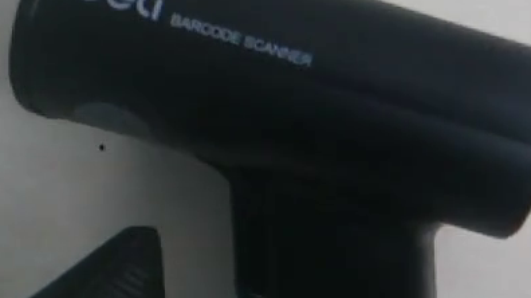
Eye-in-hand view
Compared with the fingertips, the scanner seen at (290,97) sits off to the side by 1.3 centimeters left.
